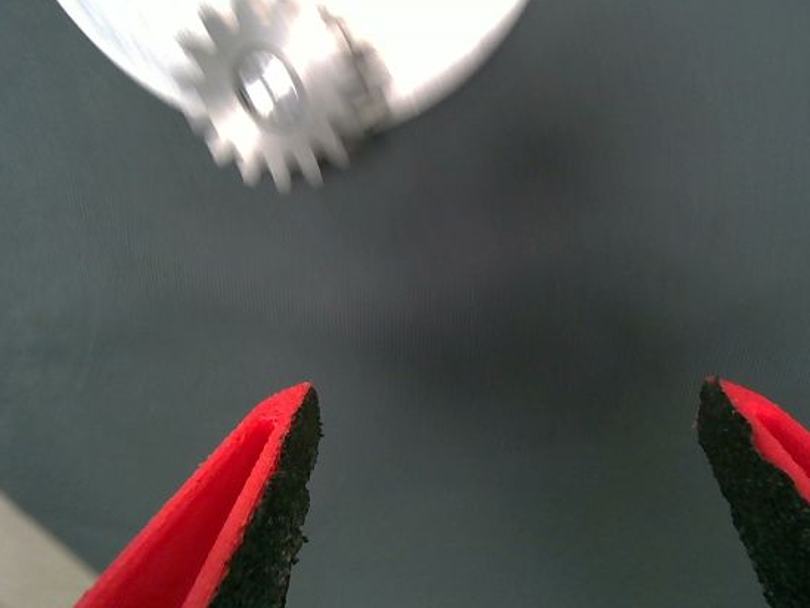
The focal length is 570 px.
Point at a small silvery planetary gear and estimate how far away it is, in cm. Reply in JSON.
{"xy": [286, 87], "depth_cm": 14.4}
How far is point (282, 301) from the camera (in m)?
0.180
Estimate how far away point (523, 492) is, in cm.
20.2
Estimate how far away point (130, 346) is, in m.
0.190
